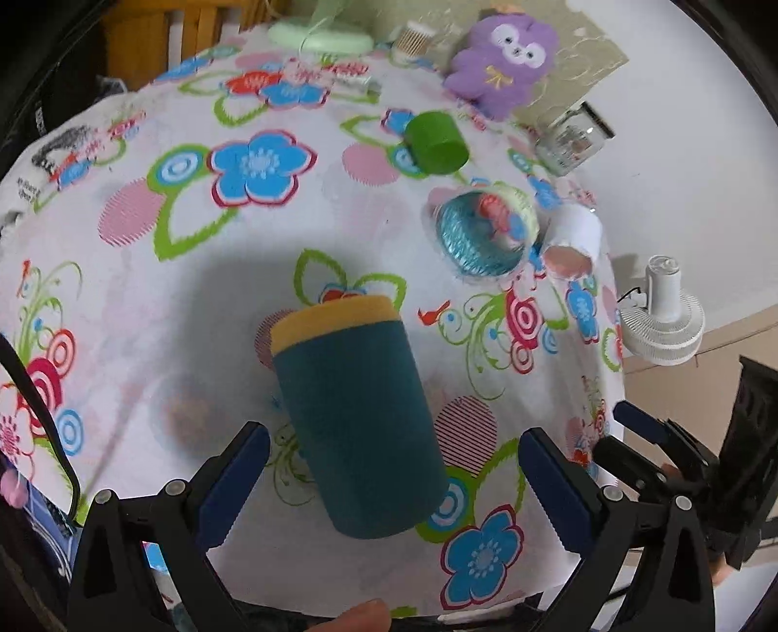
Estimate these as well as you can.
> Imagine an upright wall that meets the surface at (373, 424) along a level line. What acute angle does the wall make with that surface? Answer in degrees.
80
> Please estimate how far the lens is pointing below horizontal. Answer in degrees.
60
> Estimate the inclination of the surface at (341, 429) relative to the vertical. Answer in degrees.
59
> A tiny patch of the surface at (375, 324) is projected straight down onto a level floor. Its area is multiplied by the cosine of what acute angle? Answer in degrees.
12
